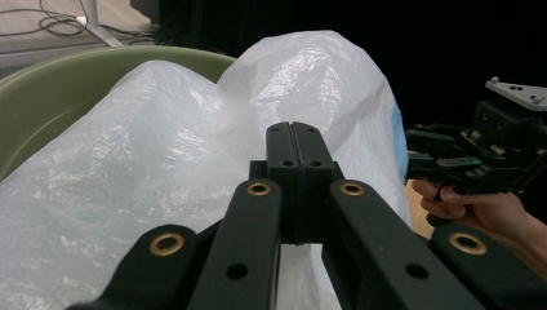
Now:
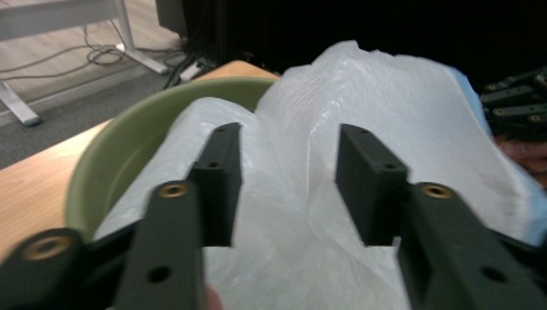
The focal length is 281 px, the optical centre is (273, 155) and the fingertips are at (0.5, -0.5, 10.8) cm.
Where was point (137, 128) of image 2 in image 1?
[73, 85]
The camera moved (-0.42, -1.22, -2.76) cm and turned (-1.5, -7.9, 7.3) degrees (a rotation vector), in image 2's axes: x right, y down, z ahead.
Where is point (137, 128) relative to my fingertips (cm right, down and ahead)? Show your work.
Same point in image 1: (73, 85)
Lens distortion: small
With the camera's turn undone = (73, 85) rotated by (1.5, 7.9, -7.3) degrees = (119, 105)
Parallax in y = 105 − 128 = -23 px
Pixels from centre = 105 − 155 = -50 px
Depth = (focal length × move down − pixels from centre × move ahead) / parallax = (281 × (-1.22) − (-50) × (-2.76)) / (-23) = (-342.82 − 138) / (-23) = -480.82 / (-23) = 20.9 cm
Right of the camera = (x − centre x) × depth / focal length = (137 − 273) × 20.9 / 281 = -10.1 cm
Down from the camera = (y − centre y) × depth / focal length = (128 − 155) × 20.9 / 281 = -2.0 cm
Offset = (right, down, depth) − fingertips = (-10.1, -2.0, 20.9) − (0.5, -0.5, 10.8) = (-10.6, -1.5, 10.1) cm
Between the fingers? no
